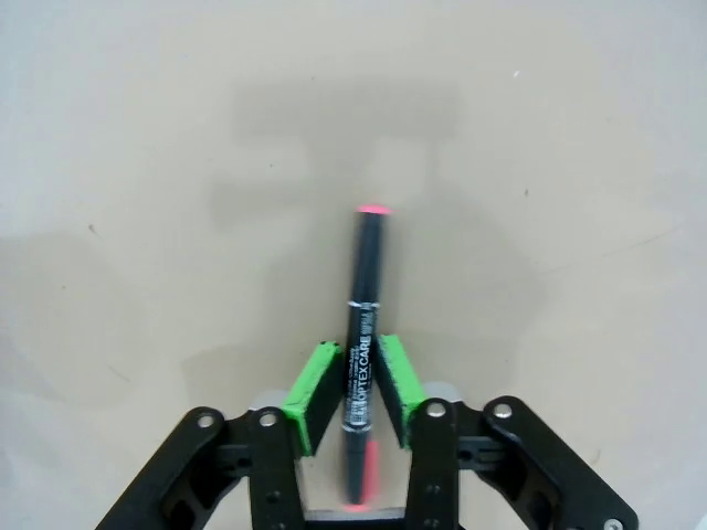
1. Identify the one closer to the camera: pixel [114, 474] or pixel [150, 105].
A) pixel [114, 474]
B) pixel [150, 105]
B
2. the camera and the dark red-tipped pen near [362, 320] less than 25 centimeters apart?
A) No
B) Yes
B
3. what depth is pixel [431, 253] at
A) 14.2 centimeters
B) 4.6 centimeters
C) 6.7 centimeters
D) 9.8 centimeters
A
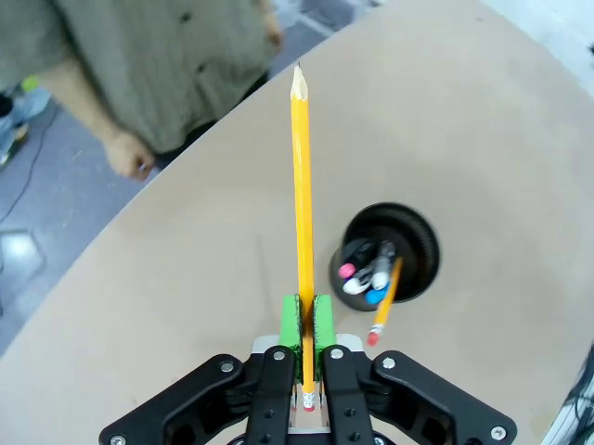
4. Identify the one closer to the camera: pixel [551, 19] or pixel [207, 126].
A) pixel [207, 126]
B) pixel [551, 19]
A
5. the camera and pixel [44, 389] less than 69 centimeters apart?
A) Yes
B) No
A
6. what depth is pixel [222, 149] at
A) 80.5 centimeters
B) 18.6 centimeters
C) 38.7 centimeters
C
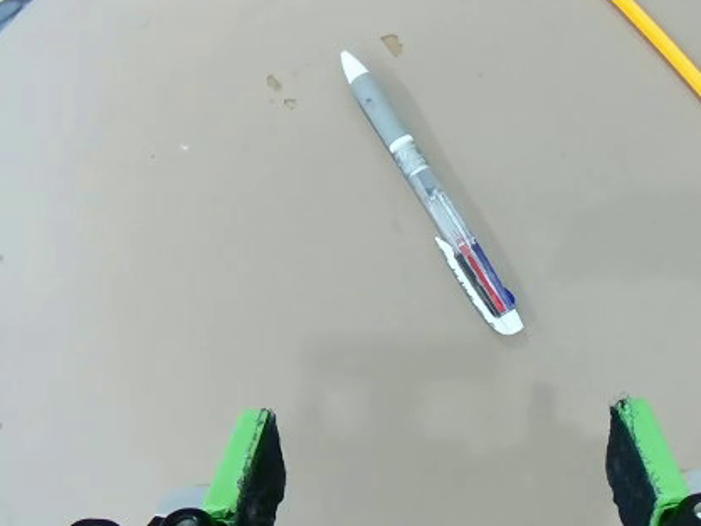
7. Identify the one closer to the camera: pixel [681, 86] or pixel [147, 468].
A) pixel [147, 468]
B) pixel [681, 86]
B
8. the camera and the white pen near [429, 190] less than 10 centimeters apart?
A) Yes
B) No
B
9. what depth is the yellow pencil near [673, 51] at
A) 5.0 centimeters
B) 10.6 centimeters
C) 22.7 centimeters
C
